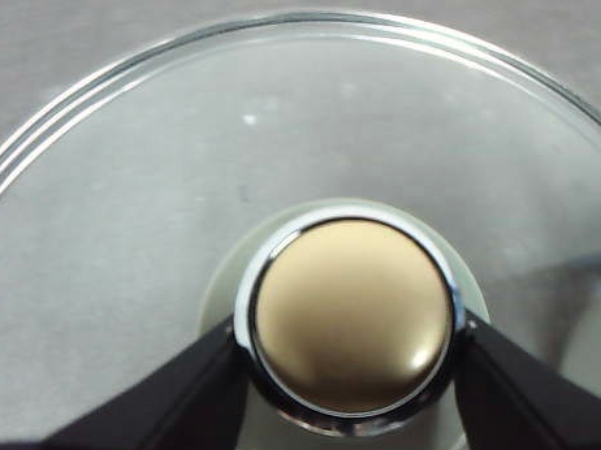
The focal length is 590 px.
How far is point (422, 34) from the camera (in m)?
0.179
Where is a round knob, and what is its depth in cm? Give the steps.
Position in the image: (354, 301)
Edge pixels: (283, 248), (420, 384)
Apparent span = √((420 - 283)² + (384 - 248)²) = 193 px
True span ≈ 3.5 cm
Depth = focal length · true span / apparent span = 590 · 3.5 / 193 = 10.7 cm
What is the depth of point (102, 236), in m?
0.457
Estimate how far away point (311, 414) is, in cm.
10.2
